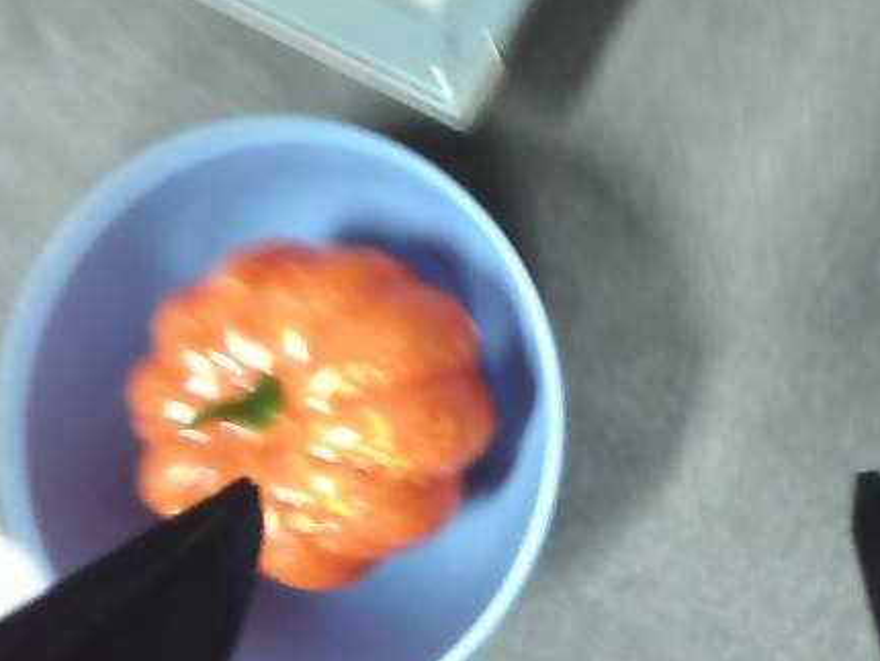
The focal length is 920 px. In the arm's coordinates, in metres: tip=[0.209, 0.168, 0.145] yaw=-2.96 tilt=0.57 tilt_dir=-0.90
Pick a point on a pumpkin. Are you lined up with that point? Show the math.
Pumpkin: at (316, 412)
Spot straight below the gripper: (688, 456)
Offset right in the image ≈ -0.071 m
Offset up in the image ≈ 0.011 m
Image right, in the arm's axes = (cos(yaw), sin(yaw)) = (cos(-2.96), sin(-2.96)) = (-0.984, -0.181)
Image up, in the arm's axes = (-sin(yaw), cos(yaw)) = (0.181, -0.984)
Move = offset right × image right + offset up × image up = -0.071 × (-0.984, -0.181) + 0.011 × (0.181, -0.984) = (0.072, 0.002) m
New position = tip + move = (0.209, 0.168) + (0.072, 0.002) = (0.281, 0.170) m
Length of the move = √(0.072² + 0.002²) = 0.072 m
Lined up (within 0.02 m)? 0.072 ≥ 0.02, so no
